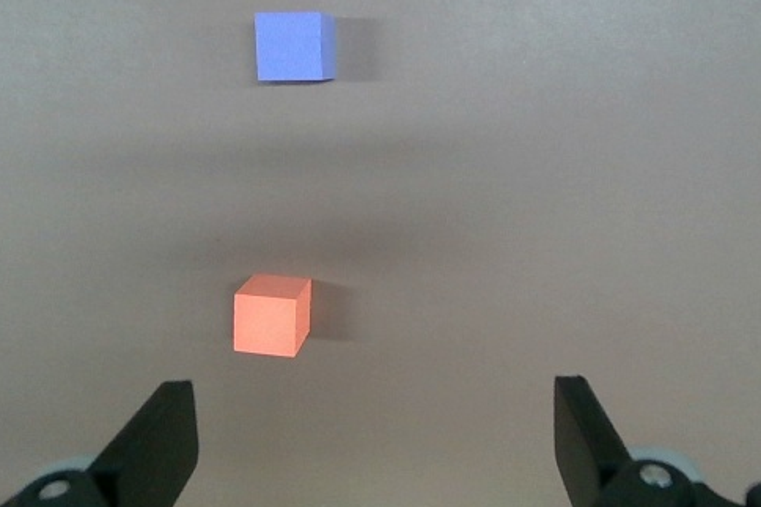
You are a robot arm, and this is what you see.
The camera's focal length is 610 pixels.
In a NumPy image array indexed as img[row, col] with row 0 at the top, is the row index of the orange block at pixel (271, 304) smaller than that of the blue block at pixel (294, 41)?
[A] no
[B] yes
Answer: [A]
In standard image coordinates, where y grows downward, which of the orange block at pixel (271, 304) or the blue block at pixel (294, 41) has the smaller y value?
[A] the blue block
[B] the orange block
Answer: [A]
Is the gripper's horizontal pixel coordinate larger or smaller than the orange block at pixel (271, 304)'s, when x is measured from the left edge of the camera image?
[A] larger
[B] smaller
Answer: [A]
